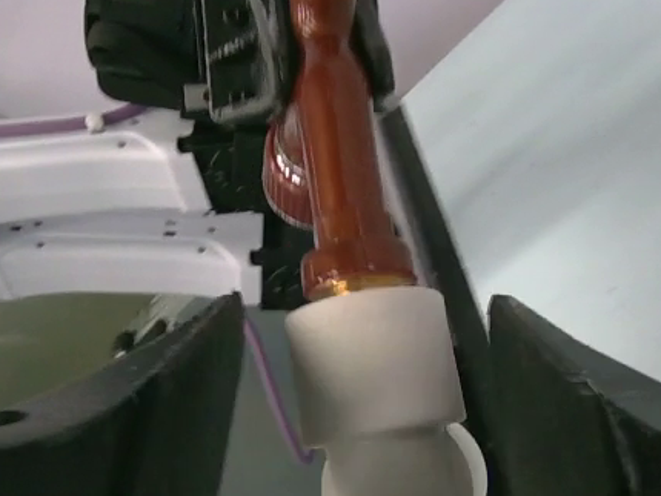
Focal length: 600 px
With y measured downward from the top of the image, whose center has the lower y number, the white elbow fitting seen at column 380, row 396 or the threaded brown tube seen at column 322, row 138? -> the threaded brown tube
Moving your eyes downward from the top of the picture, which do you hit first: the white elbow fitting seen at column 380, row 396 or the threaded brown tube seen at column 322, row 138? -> the threaded brown tube
